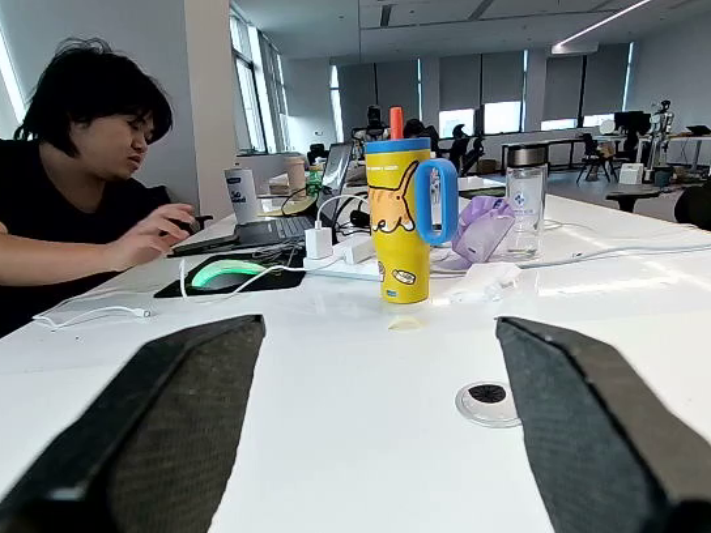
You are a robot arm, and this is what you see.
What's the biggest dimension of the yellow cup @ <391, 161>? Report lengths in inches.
Around 8.0 in long.
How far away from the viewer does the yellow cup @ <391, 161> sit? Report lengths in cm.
Close to 47.5 cm.
